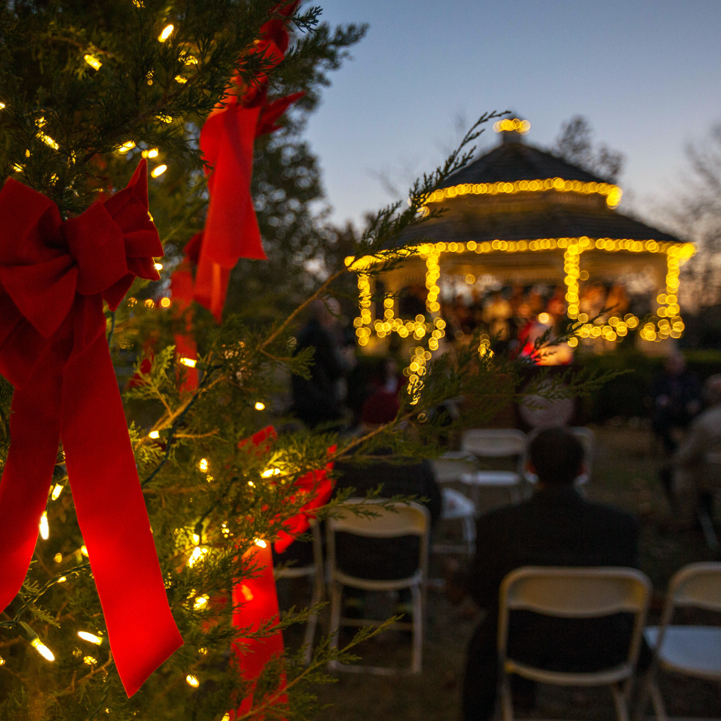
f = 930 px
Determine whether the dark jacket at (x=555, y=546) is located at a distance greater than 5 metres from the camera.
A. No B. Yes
A
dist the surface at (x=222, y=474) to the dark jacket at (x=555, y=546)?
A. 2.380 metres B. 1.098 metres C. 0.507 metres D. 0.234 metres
B
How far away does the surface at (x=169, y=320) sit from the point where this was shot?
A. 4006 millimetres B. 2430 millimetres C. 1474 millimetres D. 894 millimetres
B
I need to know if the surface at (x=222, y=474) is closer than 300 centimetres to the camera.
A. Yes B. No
A
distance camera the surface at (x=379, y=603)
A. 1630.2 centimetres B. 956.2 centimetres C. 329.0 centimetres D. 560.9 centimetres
C
